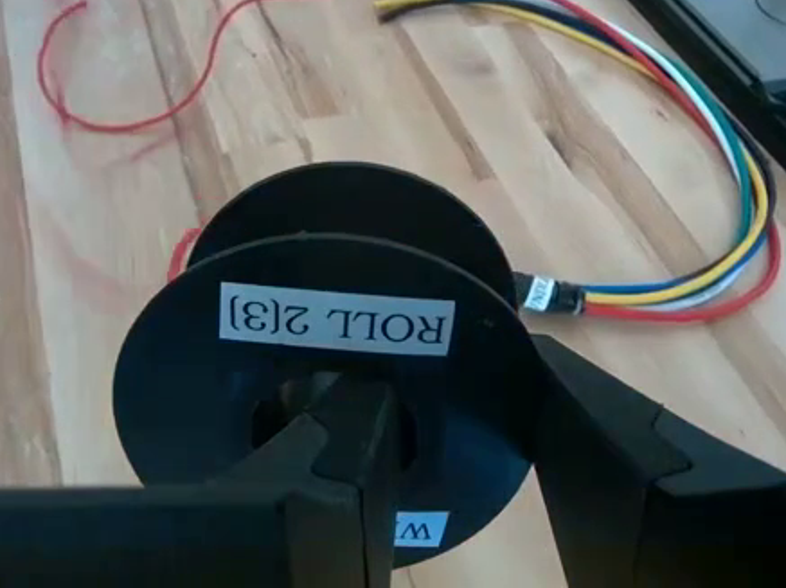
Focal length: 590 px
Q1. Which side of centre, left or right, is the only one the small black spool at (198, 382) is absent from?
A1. right

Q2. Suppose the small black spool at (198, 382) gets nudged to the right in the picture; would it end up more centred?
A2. yes

